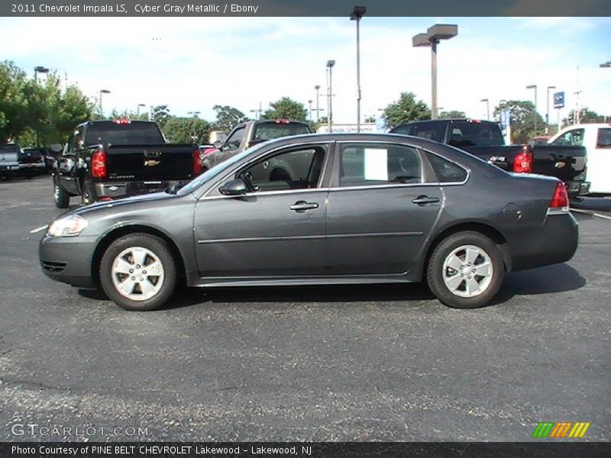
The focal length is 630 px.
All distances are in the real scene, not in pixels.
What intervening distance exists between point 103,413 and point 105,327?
1.69m

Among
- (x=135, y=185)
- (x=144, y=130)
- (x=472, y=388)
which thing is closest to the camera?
(x=472, y=388)

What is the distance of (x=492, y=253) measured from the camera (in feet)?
18.6

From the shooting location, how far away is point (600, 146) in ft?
45.1

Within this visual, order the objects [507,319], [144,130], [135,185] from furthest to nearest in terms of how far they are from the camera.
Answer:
[144,130], [135,185], [507,319]

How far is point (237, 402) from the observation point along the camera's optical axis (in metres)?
3.73

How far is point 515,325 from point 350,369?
1.73 metres

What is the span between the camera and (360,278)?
5664mm

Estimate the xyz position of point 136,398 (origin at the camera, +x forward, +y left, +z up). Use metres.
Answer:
(3.79, 1.02, -1.02)

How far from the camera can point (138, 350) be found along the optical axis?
462 cm

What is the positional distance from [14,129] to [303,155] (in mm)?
37337

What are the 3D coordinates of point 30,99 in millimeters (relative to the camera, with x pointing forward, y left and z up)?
(40656, 17732, 8360)

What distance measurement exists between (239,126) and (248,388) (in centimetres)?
1166

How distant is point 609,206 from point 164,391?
13.3m

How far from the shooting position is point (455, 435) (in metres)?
3.32

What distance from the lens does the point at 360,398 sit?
3.78 meters

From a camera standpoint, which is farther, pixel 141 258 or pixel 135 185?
pixel 135 185

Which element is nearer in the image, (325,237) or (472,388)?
(472,388)

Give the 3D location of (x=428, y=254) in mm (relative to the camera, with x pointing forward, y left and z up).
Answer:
(5707, -1111, -232)

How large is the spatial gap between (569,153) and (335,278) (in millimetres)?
9077

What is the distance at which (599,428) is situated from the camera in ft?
11.1

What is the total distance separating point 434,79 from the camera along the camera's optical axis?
26234mm
